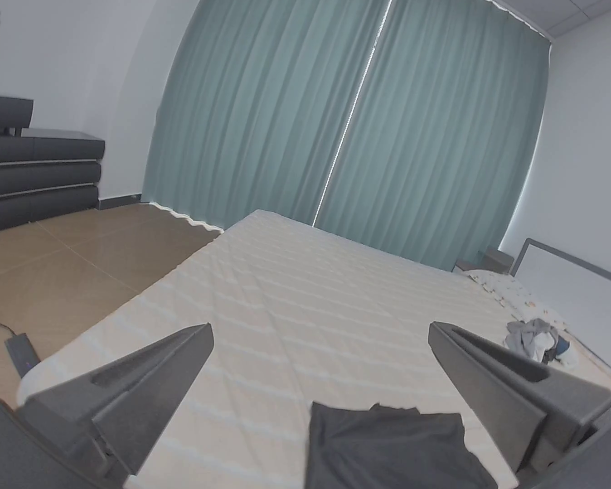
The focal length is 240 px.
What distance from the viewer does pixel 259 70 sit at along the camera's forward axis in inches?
60.47

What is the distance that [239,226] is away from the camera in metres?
1.084

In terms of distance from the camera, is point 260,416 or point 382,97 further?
point 382,97

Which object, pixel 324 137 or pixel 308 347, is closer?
pixel 308 347

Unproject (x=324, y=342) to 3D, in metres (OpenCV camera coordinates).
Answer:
(0.044, 0.239, 0.555)

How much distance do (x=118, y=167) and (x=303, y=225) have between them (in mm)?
1595

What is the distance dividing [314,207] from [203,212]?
3.201ft

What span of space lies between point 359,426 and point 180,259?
1.448 metres

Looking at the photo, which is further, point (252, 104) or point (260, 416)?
point (252, 104)

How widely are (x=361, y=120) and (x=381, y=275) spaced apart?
1201mm

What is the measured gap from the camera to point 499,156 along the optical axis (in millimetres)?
1535

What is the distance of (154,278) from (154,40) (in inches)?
69.78

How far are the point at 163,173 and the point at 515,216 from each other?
10.537 ft

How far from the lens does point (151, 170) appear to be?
1880mm

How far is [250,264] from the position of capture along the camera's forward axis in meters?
0.804

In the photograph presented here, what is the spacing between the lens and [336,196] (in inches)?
71.14

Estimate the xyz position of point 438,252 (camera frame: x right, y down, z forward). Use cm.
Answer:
(115.4, 9.4, 187.0)

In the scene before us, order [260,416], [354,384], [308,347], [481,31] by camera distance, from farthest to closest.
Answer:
[481,31]
[308,347]
[354,384]
[260,416]

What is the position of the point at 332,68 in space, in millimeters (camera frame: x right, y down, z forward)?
(191, -1338, 1484)

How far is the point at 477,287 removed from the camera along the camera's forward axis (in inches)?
52.77

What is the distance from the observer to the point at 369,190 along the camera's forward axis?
1.766 m

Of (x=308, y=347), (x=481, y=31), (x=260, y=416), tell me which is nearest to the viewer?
(x=260, y=416)

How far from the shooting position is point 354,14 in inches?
51.34
